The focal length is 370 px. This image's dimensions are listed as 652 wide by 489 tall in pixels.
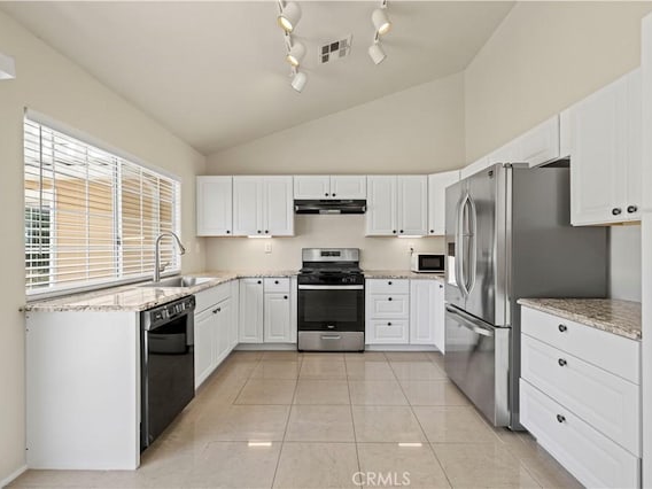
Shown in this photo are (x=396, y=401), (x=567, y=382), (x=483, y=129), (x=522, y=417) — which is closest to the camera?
(x=567, y=382)

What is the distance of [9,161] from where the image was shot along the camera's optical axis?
1.94 m

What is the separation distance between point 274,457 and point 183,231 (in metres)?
2.83

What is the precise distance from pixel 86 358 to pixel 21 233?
764 mm

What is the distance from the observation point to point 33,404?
79.8 inches

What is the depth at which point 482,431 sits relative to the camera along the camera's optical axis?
97.4 inches

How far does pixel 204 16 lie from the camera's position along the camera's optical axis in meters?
2.32

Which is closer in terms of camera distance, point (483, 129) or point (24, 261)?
point (24, 261)

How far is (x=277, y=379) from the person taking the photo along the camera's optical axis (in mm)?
3454

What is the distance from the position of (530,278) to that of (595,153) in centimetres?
81

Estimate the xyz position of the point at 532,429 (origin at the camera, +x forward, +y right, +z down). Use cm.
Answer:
(219, 122, 110)

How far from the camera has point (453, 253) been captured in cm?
316

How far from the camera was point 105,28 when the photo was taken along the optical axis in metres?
2.17

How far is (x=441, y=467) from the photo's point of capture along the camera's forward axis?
6.80 ft

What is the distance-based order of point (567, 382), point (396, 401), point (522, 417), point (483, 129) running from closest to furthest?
point (567, 382)
point (522, 417)
point (396, 401)
point (483, 129)

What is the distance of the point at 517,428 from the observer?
95.3 inches

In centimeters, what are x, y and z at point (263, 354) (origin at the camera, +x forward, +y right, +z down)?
(429, -72, 127)

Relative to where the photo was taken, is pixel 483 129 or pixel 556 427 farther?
pixel 483 129

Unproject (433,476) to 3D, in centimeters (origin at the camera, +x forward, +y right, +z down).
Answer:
(199, 58, 125)

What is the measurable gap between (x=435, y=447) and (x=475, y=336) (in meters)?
0.83

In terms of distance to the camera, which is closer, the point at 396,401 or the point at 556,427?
the point at 556,427

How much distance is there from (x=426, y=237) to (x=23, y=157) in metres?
4.13

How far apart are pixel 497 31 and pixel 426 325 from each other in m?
3.27
